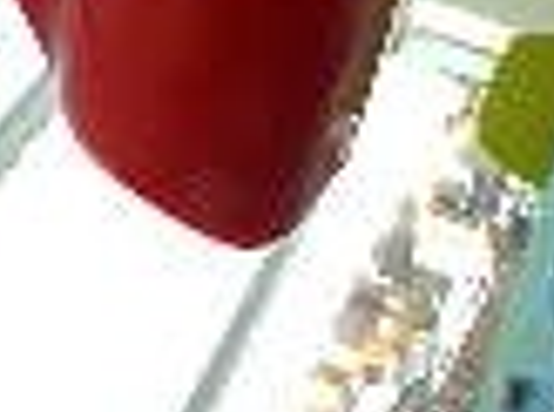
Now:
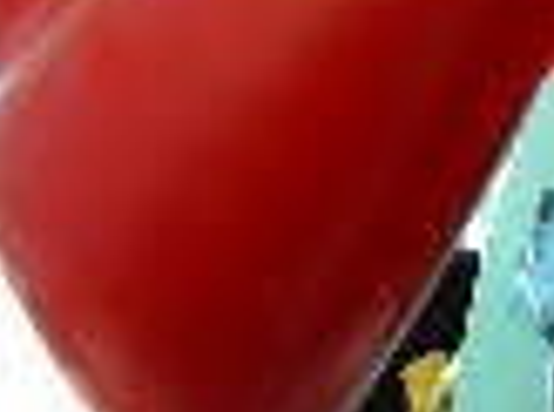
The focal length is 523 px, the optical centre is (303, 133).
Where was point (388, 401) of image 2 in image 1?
out of view
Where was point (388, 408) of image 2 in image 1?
out of view
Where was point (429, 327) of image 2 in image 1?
out of view
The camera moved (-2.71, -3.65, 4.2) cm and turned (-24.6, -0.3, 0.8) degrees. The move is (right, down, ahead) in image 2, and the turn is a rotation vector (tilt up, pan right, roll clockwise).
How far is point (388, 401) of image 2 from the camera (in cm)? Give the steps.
Match in image 1: out of view, so can't triangulate
Depth by eye ≈ 79.5 cm
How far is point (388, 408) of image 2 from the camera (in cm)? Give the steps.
Match in image 1: out of view, so can't triangulate
Depth by eye ≈ 78.6 cm
